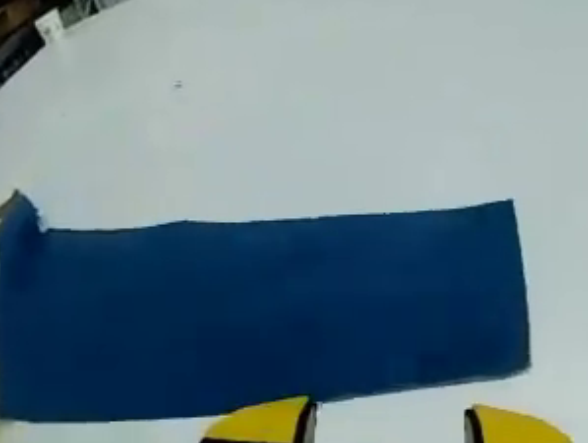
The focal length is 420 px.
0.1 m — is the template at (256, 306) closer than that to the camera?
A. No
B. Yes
A.
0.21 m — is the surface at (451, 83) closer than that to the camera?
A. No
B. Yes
A.
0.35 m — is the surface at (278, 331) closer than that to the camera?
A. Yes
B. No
A.
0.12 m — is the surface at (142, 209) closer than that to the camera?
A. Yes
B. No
B.
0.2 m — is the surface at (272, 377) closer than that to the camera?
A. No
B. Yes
B.
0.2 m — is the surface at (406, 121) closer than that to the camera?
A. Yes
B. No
B.
